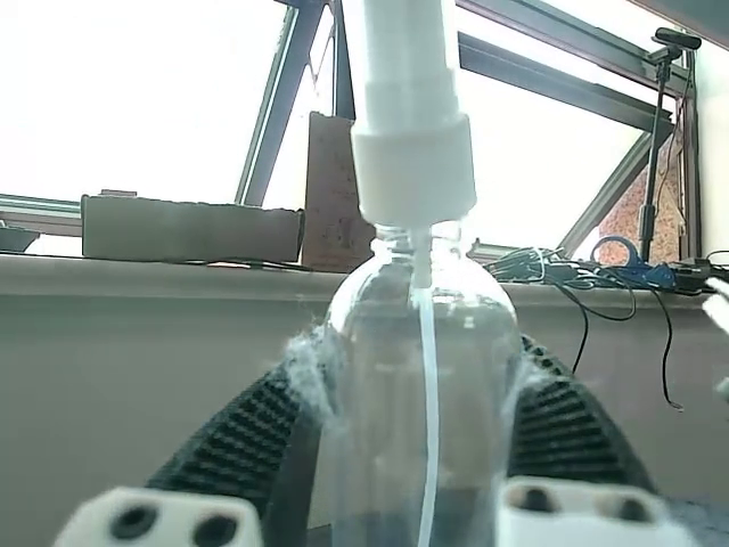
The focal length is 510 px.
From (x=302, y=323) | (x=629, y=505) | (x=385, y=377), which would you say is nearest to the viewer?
(x=629, y=505)

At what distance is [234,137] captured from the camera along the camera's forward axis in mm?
857

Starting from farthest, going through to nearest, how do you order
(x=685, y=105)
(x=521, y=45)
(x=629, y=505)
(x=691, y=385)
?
(x=685, y=105), (x=521, y=45), (x=691, y=385), (x=629, y=505)

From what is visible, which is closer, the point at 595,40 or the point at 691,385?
the point at 691,385

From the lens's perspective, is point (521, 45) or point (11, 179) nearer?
point (11, 179)

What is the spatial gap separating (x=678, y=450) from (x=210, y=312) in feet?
2.635

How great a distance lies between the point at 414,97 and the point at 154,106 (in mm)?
825

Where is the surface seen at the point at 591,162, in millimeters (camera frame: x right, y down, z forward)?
(543, -263, 1230)

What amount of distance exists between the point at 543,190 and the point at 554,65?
27.4cm

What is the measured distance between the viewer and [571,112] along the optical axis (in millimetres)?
1158

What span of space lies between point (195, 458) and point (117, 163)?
2.790ft

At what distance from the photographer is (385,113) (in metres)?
0.096

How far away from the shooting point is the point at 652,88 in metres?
1.174

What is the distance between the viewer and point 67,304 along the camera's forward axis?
42.0 cm

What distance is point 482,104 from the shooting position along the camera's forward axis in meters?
1.064

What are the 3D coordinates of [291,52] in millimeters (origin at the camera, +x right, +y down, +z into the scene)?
(-107, -322, 756)

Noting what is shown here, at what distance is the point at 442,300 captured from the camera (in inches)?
4.16

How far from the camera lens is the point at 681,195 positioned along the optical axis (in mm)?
1231

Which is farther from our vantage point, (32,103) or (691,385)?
(691,385)

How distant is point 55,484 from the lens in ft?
1.361

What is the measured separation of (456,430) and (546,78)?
3.517ft

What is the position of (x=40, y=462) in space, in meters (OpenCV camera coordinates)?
(-0.258, 0.151, 0.410)

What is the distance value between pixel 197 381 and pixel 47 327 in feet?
0.426
